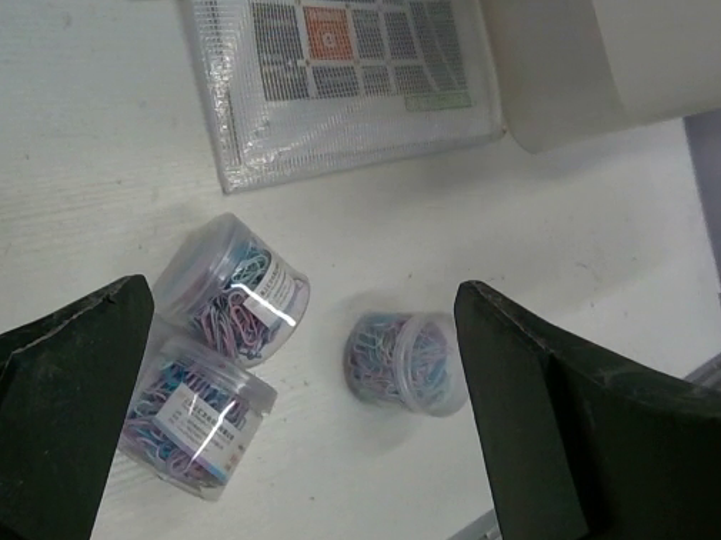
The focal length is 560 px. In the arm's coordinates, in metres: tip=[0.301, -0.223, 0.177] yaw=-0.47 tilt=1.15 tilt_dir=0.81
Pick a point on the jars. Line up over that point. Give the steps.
Jars: at (196, 410)
Where the gripper would land: (161, 306)
Error right in the picture ≈ 0.012 m
Error up in the picture ≈ -0.043 m
Picture right, in the arm's axes = (cos(yaw), sin(yaw)) = (cos(-0.47), sin(-0.47)) = (0.892, -0.453)
Picture up, in the arm's axes = (-sin(yaw), cos(yaw)) = (0.453, 0.892)
Move = error right × picture right + error up × picture up = 0.012 × (0.892, -0.453) + (-0.043) × (0.453, 0.892) = (-0.009, -0.044) m
Target = tip + move = (0.301, -0.223) + (-0.009, -0.044) = (0.292, -0.267) m
Distance to move = √((-0.009)² + (-0.044)²) = 0.045 m
Lined up already (within 0.02 m)? 0.045 ≥ 0.02, so no
